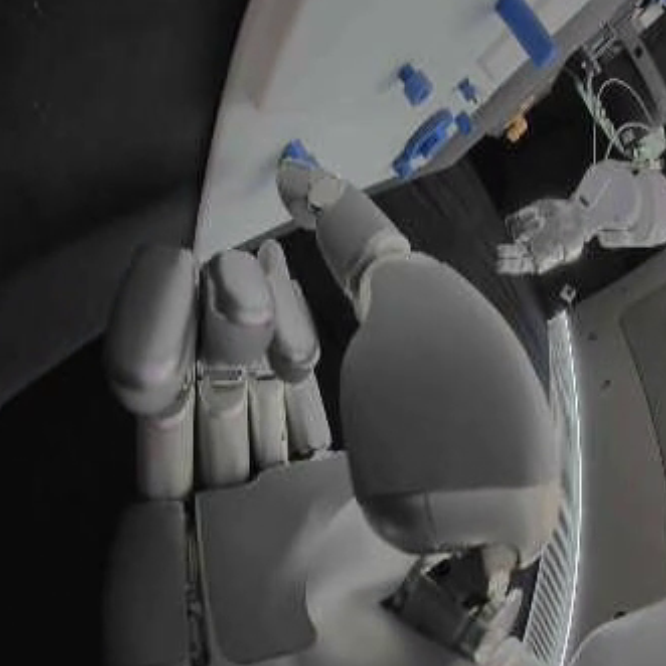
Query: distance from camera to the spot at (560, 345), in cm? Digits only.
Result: 198.6
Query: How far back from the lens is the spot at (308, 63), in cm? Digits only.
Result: 7.1
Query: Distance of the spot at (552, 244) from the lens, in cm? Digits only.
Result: 29.7
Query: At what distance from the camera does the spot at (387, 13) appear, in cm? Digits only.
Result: 6.5
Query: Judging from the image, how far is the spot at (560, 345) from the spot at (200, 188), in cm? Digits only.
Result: 286.1
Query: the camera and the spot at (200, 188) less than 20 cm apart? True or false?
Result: true
